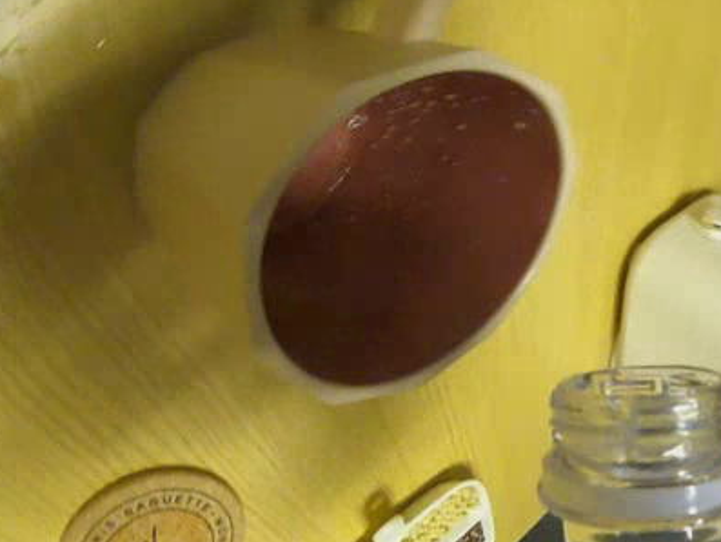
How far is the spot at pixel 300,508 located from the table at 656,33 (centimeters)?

35.4 cm

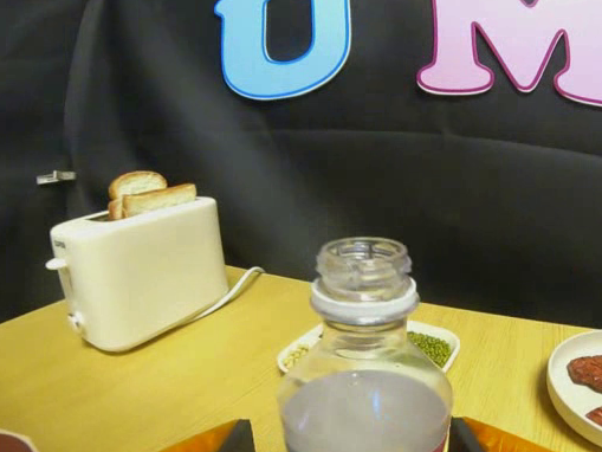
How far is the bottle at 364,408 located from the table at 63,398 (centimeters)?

37.9 cm

